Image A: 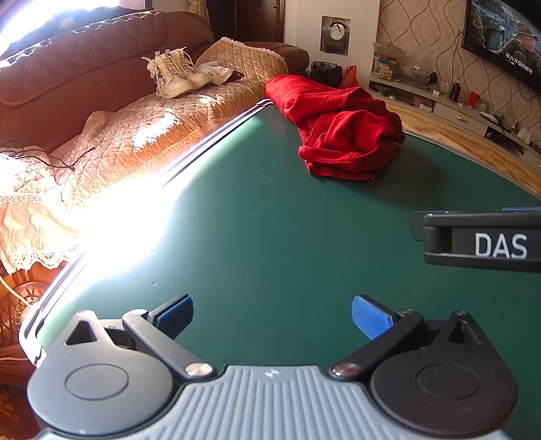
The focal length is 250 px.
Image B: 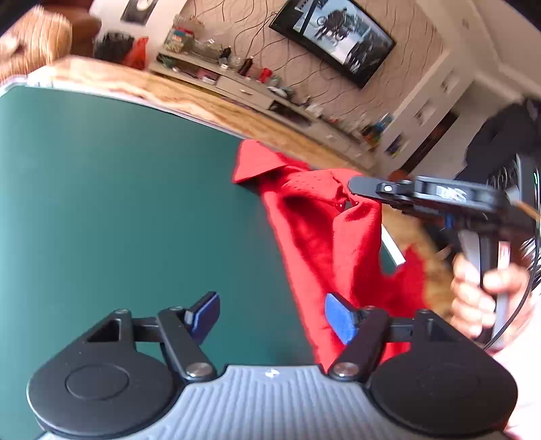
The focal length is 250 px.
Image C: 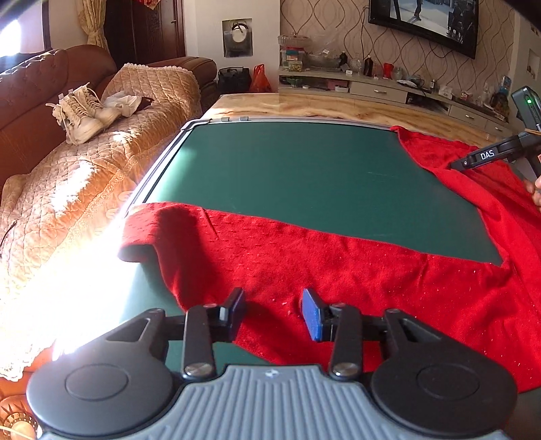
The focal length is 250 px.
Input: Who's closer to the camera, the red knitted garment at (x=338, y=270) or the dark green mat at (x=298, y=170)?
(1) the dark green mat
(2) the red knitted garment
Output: 2
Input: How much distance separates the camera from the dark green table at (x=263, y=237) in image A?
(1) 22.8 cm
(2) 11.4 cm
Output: 1
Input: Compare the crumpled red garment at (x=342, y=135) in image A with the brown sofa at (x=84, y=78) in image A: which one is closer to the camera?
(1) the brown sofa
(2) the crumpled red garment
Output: 2
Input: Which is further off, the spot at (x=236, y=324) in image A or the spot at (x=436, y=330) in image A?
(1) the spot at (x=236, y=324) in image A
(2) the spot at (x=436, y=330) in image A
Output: 1
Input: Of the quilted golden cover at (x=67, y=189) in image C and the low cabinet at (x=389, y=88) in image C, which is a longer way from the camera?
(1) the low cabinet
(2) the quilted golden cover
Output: 1
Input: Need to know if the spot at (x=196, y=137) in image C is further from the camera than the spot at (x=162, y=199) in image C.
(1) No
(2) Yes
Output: 2
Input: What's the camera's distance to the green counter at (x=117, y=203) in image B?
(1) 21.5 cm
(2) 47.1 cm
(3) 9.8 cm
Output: 1
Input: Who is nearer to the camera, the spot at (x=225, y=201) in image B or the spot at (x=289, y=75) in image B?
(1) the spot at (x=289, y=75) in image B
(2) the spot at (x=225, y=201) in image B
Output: 2
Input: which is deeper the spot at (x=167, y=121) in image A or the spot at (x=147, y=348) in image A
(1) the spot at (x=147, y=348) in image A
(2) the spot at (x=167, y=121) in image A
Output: 2
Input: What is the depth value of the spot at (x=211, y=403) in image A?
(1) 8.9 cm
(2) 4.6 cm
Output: 2
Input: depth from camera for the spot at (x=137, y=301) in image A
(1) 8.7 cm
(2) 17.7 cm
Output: 2
